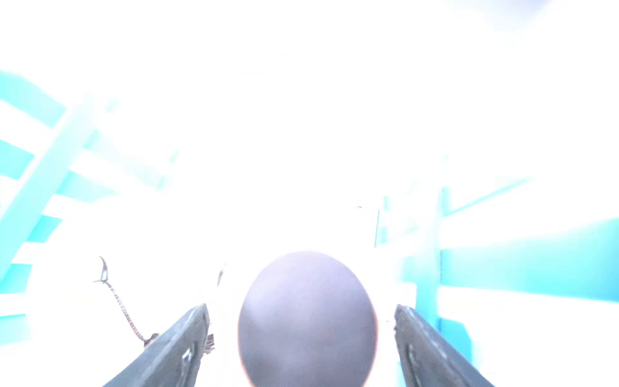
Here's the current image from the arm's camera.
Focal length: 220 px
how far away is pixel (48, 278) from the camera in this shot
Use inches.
5.4 in
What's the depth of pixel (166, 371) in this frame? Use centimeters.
6.7 cm
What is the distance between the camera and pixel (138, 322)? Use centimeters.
13.1 cm
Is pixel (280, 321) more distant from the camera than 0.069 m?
yes
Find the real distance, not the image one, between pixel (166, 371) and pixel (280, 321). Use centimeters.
4.8 cm
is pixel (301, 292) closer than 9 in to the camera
yes
